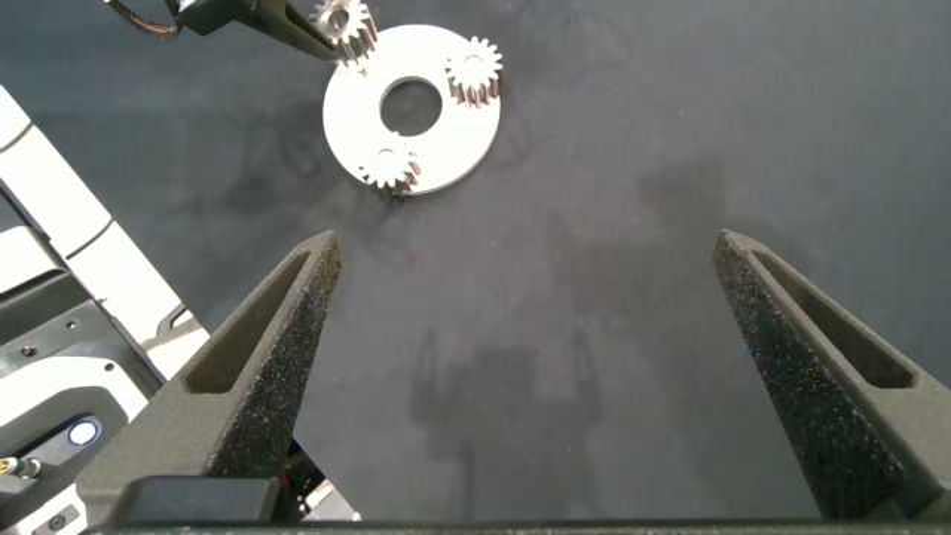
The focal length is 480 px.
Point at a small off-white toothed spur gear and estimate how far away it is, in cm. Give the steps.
Location: (473, 69)
Edges: (474, 37), (474, 104)
Size in the image = 104 - 37 = 67 px
Physical size ≈ 4.8 cm
Depth = focal length × physical size / size in the image = 480 × 4.8 / 67 = 34.4 cm
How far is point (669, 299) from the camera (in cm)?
34.1
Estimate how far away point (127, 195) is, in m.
0.383
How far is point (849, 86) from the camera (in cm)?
35.5
